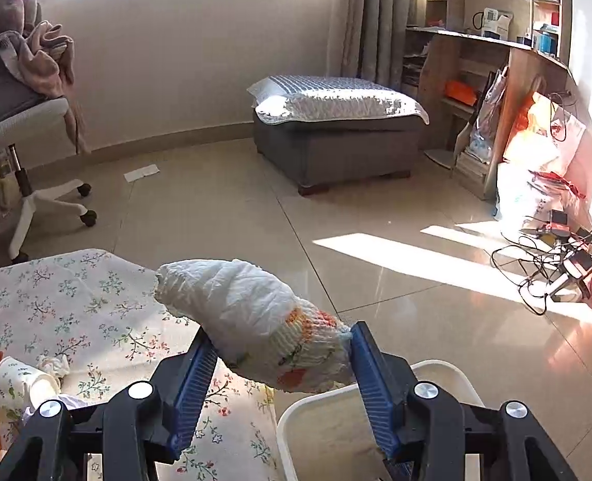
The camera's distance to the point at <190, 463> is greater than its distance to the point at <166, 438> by 6 in.
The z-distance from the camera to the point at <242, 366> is 4 in.
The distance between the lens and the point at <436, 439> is 2 in.
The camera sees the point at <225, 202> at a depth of 45 in.
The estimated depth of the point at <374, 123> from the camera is 43 in.
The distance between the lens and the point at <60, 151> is 56 in.
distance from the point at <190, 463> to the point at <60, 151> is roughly 75 in
